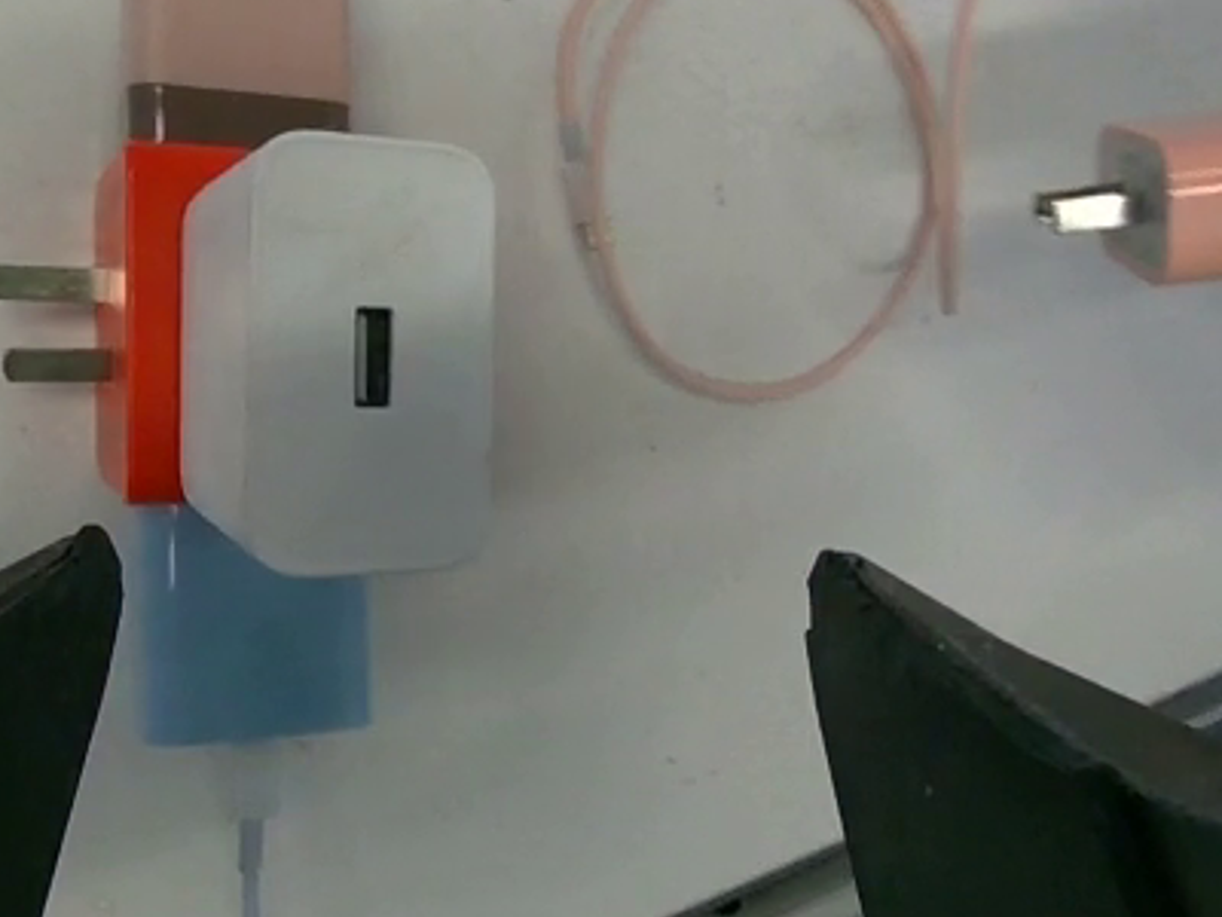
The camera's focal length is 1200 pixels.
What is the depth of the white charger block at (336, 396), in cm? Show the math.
Actual size ≈ 5.3 cm
Edge pixels: (334, 573), (341, 136)
Size in pixels = √((341 − 334)² + (573 − 136)²) = 437 px
Depth = focal length × actual size / size in pixels = 1200 × 5.3 / 437 = 14.6 cm
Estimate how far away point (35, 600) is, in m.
0.123
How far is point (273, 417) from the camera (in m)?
0.144
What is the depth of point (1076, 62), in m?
0.349
